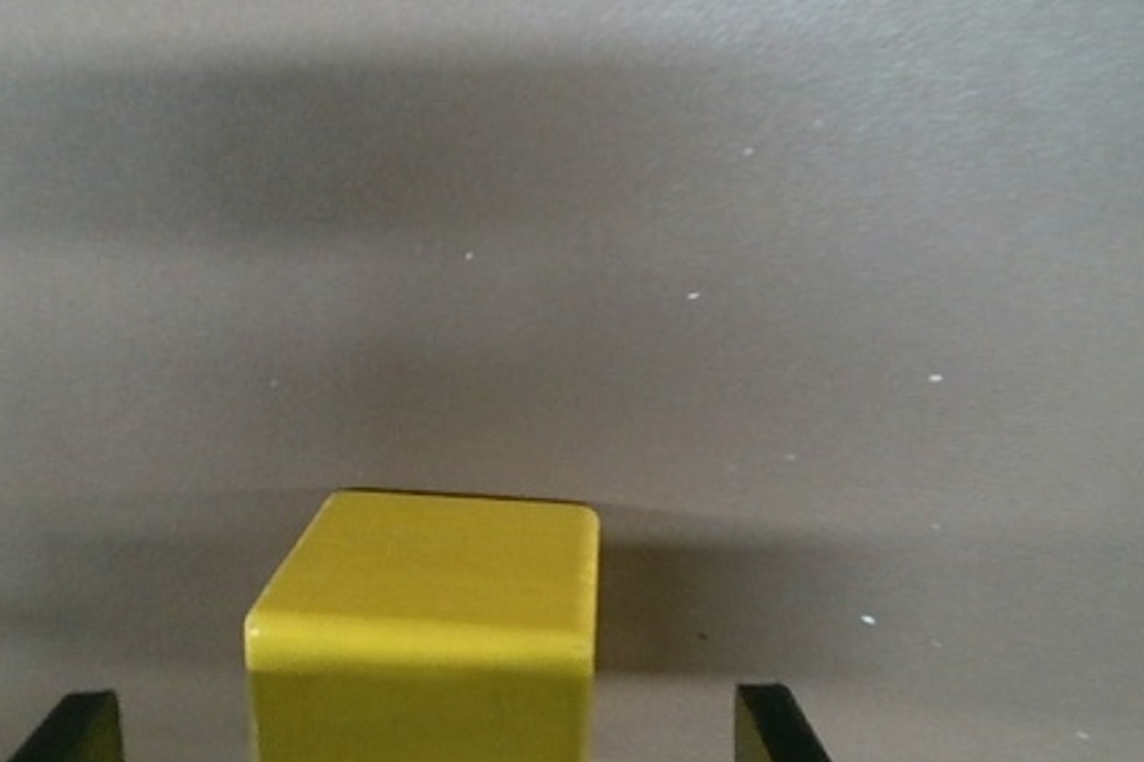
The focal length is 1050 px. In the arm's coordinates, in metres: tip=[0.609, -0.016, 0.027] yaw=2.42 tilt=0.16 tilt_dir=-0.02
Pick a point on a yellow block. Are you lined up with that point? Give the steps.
Yellow block: at (423, 626)
Going straight down, the gripper lands at: (430, 711)
Gap right in the picture ≈ 0.001 m
Gap up in the picture ≈ 0.019 m
Picture right, in the arm's axes = (cos(yaw), sin(yaw)) = (cos(2.42), sin(2.42)) = (-0.751, 0.661)
Picture up, in the arm's axes = (-sin(yaw), cos(yaw)) = (-0.661, -0.751)
Move = gap right × picture right + gap up × picture up = 0.001 × (-0.751, 0.661) + 0.019 × (-0.661, -0.751) = (-0.013, -0.014) m
Goal = tip + move = (0.609, -0.016) + (-0.013, -0.014) = (0.596, -0.030) m
Distance to move = √((-0.013)² + (-0.014)²) = 0.019 m
Lined up (within 0.02 m)? 0.019 < 0.02, so yes
